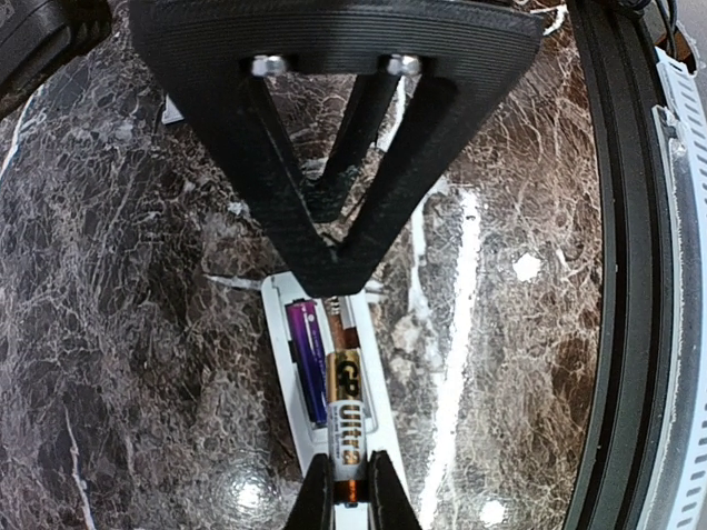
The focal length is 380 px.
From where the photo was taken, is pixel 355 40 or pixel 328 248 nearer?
pixel 355 40

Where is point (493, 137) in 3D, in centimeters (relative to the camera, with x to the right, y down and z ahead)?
(6.8, -6.2, 17.0)

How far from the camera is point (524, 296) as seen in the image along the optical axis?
157 millimetres

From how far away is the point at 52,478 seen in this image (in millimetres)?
124

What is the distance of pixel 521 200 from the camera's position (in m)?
0.165

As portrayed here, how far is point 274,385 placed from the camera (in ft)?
0.469

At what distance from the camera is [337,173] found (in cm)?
12.3

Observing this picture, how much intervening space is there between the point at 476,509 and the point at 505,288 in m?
0.099

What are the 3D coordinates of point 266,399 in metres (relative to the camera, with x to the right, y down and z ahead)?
(-0.034, 0.053, 0.142)

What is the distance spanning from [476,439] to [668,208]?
176mm

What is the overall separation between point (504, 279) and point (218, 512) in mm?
159

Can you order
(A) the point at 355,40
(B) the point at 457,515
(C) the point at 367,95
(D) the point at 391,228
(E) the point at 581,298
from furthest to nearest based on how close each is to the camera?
(E) the point at 581,298
(B) the point at 457,515
(C) the point at 367,95
(D) the point at 391,228
(A) the point at 355,40

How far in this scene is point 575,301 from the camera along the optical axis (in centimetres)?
15.8

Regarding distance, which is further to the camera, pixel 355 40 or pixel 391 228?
pixel 391 228

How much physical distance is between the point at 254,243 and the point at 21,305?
0.419 ft

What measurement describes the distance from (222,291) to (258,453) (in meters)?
0.068

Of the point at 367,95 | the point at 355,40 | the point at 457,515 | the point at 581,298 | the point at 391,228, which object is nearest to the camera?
the point at 355,40

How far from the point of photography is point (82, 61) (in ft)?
0.541

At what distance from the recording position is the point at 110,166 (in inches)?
6.07

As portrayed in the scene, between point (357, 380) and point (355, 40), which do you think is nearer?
point (355, 40)

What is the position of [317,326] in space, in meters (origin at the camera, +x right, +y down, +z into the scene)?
(-0.012, 0.021, 0.129)

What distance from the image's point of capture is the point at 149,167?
15.5 centimetres
